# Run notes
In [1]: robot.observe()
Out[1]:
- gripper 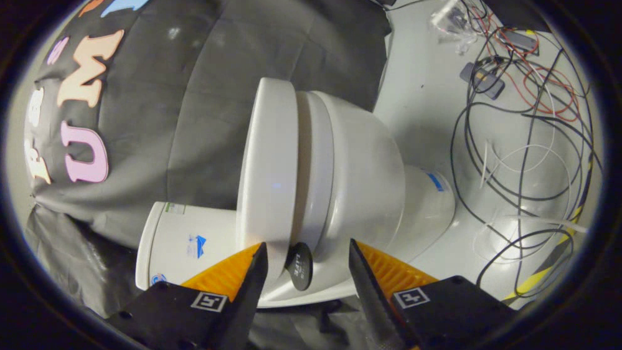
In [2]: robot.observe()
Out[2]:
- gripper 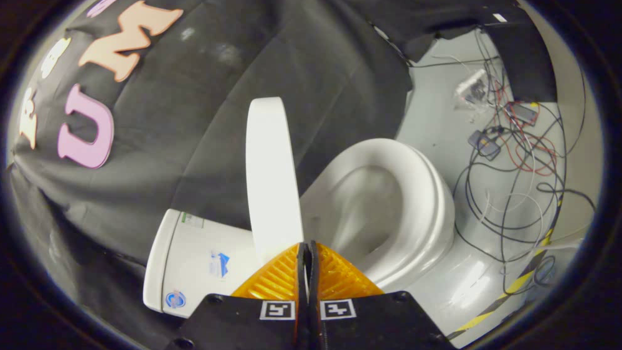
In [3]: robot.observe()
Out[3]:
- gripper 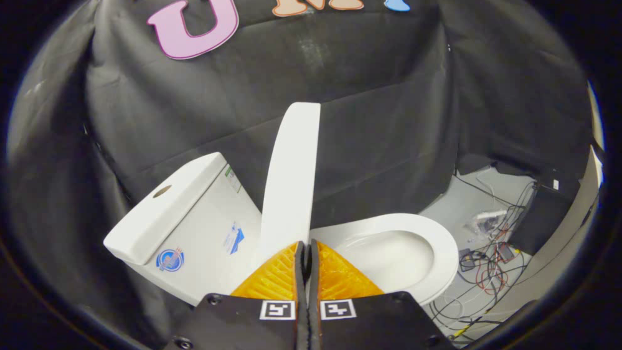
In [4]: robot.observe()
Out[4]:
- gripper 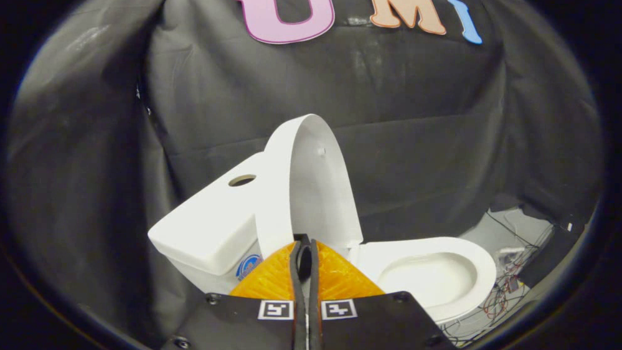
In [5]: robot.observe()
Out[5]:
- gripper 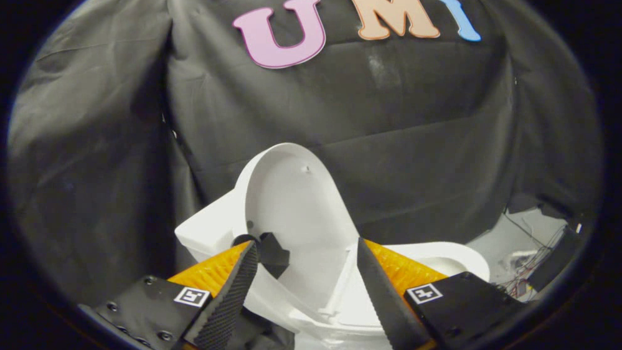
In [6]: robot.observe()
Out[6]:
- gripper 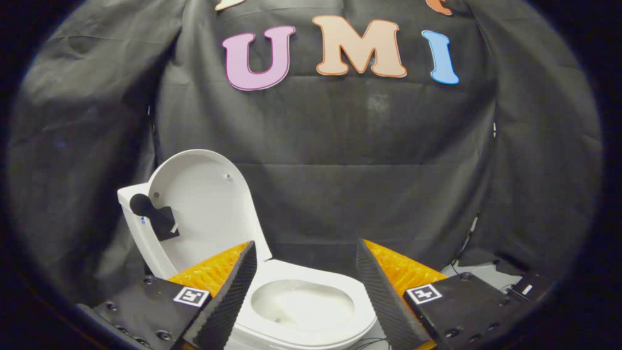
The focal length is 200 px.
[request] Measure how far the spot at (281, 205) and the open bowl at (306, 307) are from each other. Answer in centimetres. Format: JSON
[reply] {"answer_cm": 44.3}
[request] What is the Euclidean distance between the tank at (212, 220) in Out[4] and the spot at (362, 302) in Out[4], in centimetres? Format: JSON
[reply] {"answer_cm": 18.6}
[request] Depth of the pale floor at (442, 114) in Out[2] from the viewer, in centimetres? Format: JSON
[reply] {"answer_cm": 67.5}
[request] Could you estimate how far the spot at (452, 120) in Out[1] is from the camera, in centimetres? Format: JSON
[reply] {"answer_cm": 40.4}
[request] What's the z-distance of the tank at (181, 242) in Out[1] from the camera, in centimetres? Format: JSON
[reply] {"answer_cm": 41.8}
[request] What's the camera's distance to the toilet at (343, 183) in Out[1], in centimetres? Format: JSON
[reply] {"answer_cm": 15.0}
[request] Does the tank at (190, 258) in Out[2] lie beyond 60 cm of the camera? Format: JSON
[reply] {"answer": false}
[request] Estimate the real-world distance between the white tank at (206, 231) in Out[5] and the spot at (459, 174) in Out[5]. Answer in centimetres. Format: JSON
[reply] {"answer_cm": 87.9}
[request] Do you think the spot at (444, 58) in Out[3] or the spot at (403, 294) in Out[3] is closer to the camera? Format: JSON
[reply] {"answer": "spot at (403, 294) in Out[3]"}
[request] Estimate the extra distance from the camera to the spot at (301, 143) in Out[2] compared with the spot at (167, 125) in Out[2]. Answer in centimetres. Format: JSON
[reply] {"answer_cm": 19.6}
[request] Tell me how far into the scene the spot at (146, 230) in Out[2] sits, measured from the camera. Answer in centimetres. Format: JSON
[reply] {"answer_cm": 54.6}
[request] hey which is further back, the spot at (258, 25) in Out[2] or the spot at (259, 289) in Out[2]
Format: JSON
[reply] {"answer": "spot at (258, 25) in Out[2]"}
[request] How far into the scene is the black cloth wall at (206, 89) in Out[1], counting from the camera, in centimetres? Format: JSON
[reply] {"answer_cm": 55.1}
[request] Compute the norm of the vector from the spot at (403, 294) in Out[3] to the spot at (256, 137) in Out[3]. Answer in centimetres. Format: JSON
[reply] {"answer_cm": 61.4}
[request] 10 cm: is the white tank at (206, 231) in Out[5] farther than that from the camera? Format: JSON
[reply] {"answer": true}
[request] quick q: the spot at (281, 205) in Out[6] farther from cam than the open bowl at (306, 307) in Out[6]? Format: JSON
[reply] {"answer": true}
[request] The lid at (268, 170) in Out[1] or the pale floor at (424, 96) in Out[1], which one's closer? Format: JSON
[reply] {"answer": "lid"}
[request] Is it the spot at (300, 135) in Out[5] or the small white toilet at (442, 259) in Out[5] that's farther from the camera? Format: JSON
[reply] {"answer": "spot at (300, 135) in Out[5]"}
